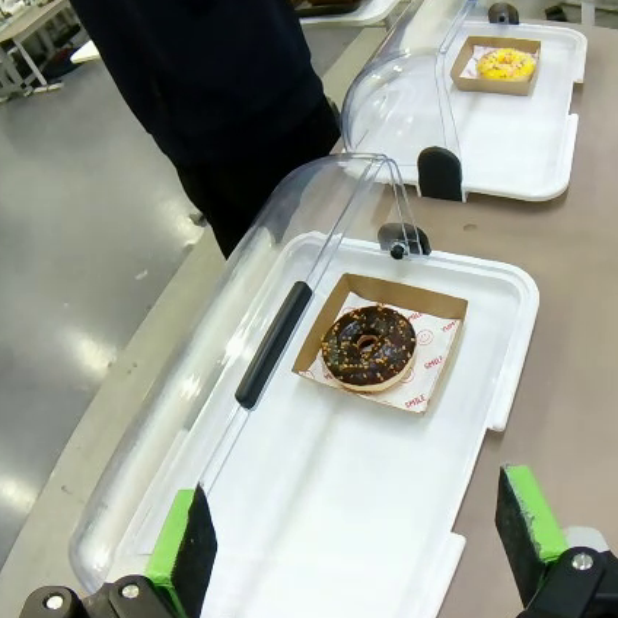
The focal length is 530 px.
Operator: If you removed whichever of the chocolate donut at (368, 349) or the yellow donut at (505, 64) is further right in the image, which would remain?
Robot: the chocolate donut
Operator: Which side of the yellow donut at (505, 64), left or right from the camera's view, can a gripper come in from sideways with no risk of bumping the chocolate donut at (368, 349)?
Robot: right
